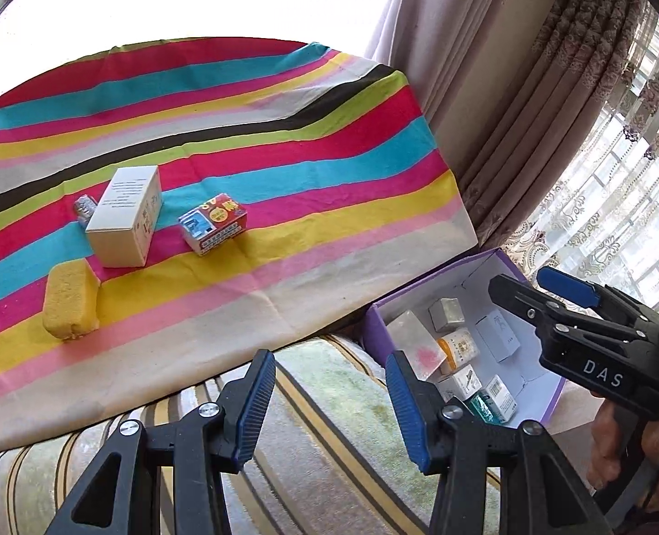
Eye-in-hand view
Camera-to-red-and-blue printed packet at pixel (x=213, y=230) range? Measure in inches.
9.4 inches

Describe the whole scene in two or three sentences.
A brightly striped cloth is spread over a surface, with a few small items on it, including a pale carton, a printed packet and a yellow block. To the right, an open purple-edged container holds several small boxes and packages, near curtains and a bright window. Black gripper jaws with blue pads reach in from the bottom, and a hand is visible by a second, similar gripper at the right.

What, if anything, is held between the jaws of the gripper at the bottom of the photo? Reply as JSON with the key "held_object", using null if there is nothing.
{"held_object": null}

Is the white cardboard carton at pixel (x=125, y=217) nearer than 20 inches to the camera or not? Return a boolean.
true

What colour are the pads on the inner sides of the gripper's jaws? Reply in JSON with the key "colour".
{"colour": "blue"}

